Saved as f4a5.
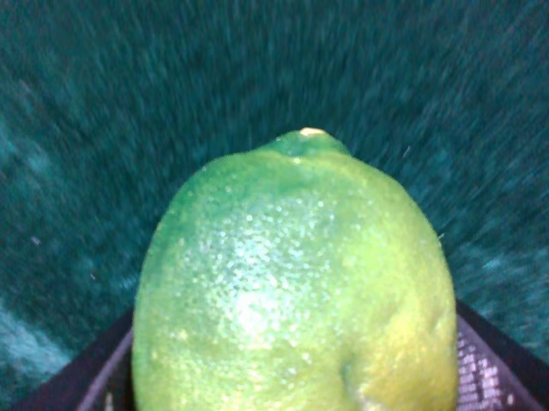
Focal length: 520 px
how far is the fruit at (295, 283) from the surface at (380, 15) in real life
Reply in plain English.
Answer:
It comes to 10.8 cm.
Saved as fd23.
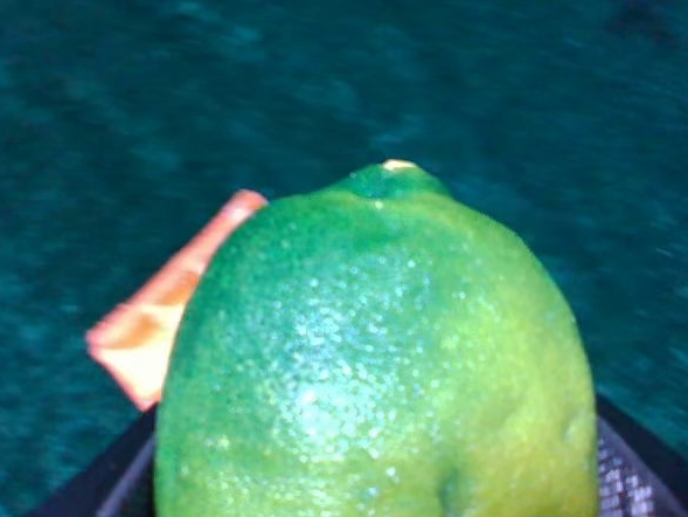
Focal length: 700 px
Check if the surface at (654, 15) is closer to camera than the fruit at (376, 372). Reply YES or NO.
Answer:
NO.
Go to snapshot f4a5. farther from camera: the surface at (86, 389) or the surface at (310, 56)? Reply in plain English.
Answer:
The more distant is the surface at (310, 56).
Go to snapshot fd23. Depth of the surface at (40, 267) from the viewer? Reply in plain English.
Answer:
Its depth is about 27.8 cm.
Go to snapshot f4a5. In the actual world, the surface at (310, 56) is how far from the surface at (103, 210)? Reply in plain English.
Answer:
approx 7.8 cm
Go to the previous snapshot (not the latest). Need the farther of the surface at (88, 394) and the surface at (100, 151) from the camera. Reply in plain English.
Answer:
I'd go with the surface at (100, 151).
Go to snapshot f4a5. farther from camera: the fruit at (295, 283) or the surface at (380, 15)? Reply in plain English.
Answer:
The farther one is the surface at (380, 15).
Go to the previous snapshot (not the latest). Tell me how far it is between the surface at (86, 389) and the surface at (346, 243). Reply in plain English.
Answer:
5.3 cm
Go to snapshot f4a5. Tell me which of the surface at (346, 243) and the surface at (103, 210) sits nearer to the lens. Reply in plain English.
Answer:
Going with the surface at (346, 243).
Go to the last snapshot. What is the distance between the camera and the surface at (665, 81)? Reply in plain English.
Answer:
Its depth is about 25.2 cm.
